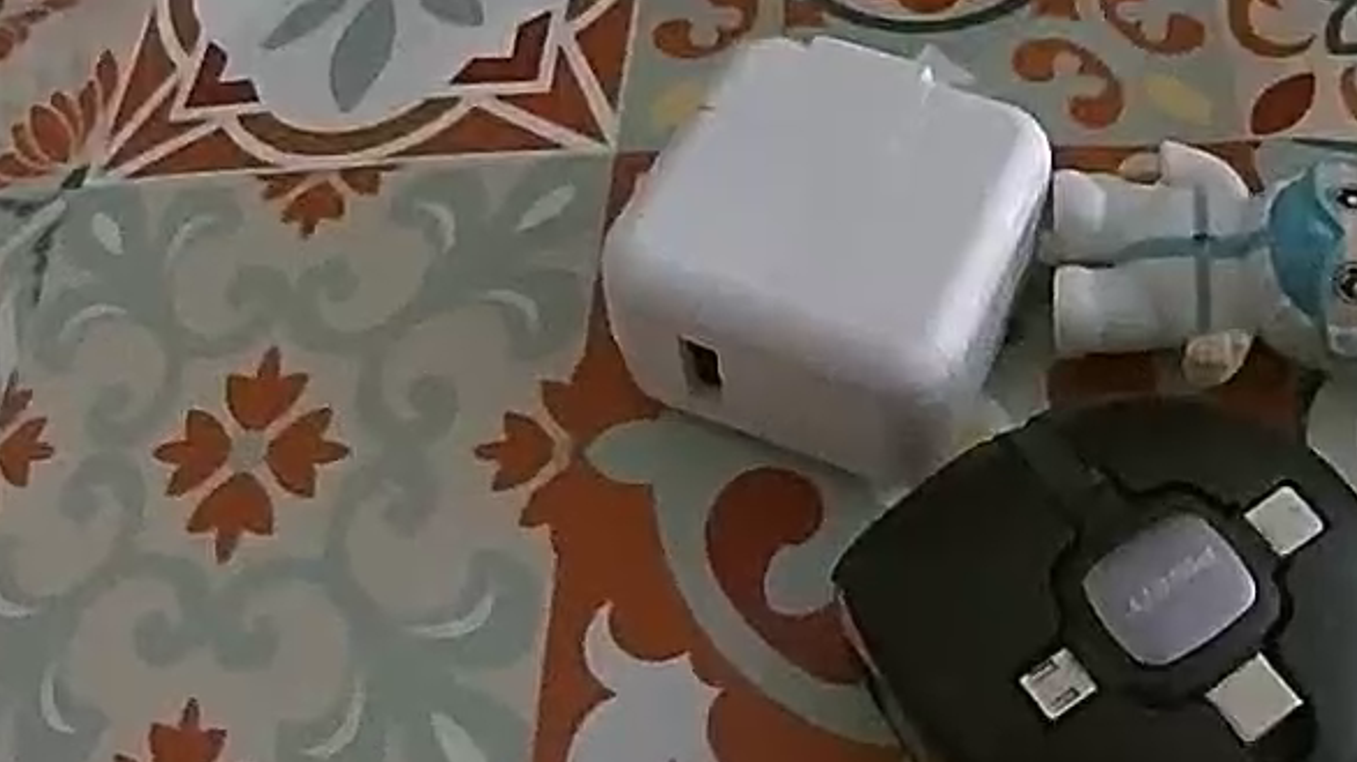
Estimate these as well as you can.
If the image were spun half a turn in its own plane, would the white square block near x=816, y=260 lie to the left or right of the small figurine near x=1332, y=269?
right
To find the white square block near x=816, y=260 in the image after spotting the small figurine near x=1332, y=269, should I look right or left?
left
